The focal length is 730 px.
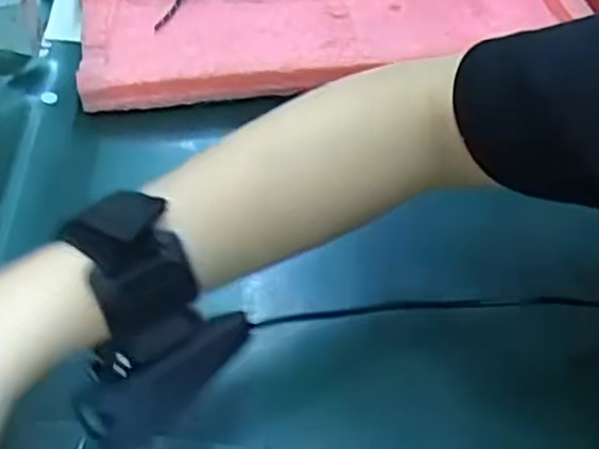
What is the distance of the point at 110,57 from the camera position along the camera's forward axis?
49.2cm

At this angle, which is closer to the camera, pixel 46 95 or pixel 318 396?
pixel 318 396

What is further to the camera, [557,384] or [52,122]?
[52,122]

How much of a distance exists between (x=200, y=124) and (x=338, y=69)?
99mm

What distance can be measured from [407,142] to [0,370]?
17.3 cm

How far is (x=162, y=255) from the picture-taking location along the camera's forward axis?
261 millimetres

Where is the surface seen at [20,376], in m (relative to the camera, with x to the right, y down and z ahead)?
(-0.087, 0.046, 0.237)

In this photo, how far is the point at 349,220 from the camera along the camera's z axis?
321 millimetres

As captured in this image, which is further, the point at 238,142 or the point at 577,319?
the point at 577,319

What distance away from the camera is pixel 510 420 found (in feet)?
1.187

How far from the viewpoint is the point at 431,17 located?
54.8 centimetres

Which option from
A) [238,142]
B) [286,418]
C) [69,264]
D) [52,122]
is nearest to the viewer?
[69,264]

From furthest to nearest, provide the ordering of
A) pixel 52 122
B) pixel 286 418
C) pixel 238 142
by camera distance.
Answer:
1. pixel 52 122
2. pixel 286 418
3. pixel 238 142

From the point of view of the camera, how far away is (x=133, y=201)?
0.863ft

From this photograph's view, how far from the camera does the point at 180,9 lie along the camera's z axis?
21.34 inches

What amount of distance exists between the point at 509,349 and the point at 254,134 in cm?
18.1

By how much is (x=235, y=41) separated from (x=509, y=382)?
0.950 feet

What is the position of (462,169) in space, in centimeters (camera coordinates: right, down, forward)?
(7.0, -2.4, 31.5)

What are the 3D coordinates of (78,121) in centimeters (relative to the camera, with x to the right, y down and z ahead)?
(-14.5, -6.8, 48.2)

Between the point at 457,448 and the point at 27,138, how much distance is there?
12.67 inches

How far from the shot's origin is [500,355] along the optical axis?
382 millimetres

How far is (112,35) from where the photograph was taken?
514 mm
